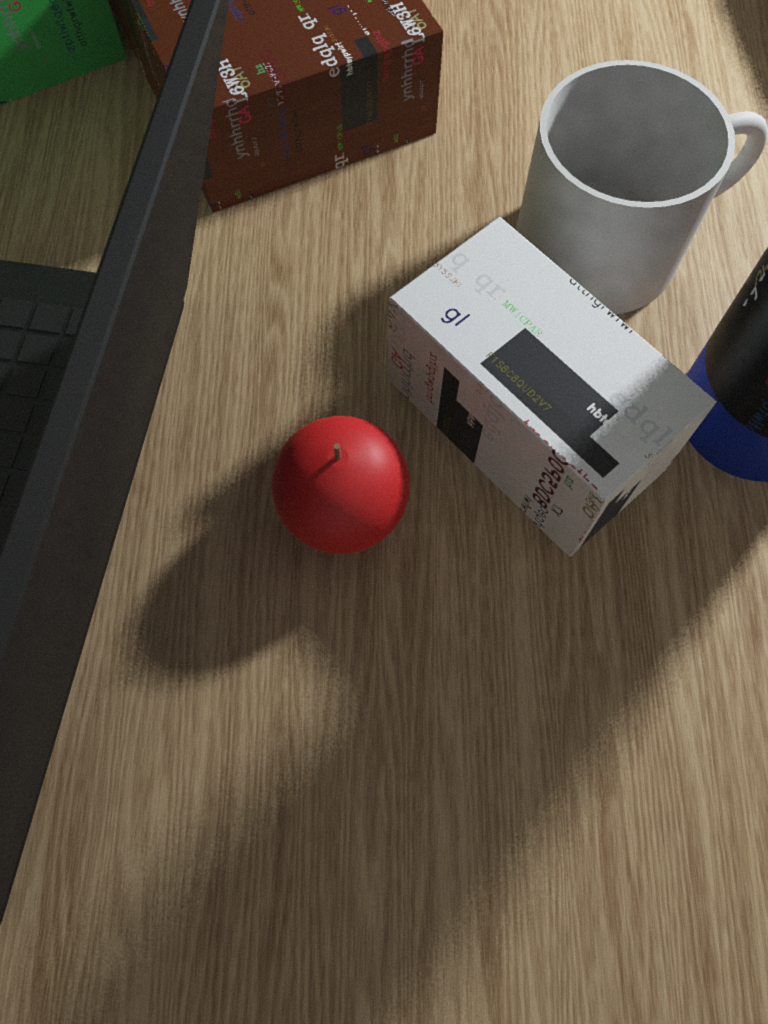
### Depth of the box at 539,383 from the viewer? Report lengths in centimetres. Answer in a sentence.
It's about 35.1 centimetres away.

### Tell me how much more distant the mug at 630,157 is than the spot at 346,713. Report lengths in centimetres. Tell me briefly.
Looks like 8.6 centimetres.

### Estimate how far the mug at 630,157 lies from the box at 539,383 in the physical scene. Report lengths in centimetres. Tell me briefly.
About 18.5 centimetres, straight-line.

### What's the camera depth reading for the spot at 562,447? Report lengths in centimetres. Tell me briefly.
Around 34.0 centimetres.

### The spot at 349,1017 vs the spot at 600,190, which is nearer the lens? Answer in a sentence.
Pretty sure it's the spot at 349,1017.

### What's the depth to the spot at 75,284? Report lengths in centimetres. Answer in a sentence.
Its depth is about 43.8 centimetres.

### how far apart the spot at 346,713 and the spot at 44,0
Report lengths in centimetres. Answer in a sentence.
I'd say 41.6 centimetres.

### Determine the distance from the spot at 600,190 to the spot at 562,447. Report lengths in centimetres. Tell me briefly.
About 21.0 centimetres.

